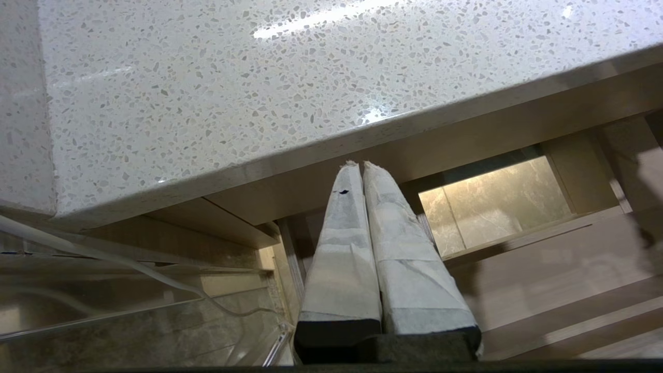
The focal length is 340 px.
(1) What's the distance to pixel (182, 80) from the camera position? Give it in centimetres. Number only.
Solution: 22.4
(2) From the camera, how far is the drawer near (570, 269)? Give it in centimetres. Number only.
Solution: 75.4
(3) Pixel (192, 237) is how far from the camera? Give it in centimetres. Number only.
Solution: 43.5
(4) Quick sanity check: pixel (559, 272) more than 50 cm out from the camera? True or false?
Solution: true
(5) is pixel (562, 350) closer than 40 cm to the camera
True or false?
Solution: false
